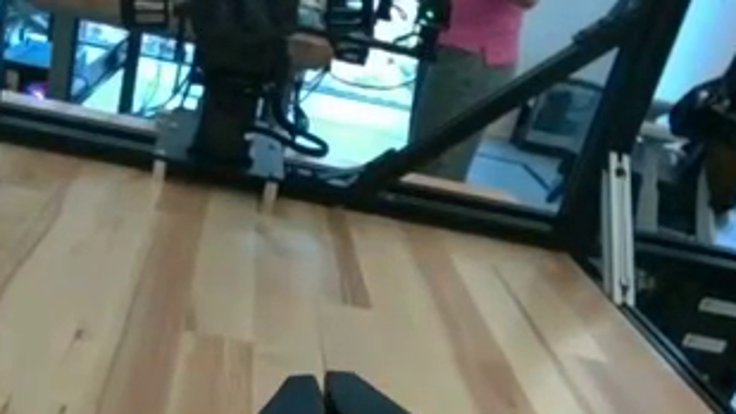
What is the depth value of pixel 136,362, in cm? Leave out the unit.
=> 41.2
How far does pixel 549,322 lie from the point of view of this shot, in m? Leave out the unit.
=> 0.632
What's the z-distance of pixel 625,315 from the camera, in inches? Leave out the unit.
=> 27.2
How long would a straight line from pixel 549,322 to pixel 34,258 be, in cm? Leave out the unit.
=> 39.5
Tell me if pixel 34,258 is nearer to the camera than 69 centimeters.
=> yes
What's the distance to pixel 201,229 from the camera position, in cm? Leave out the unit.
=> 61.9
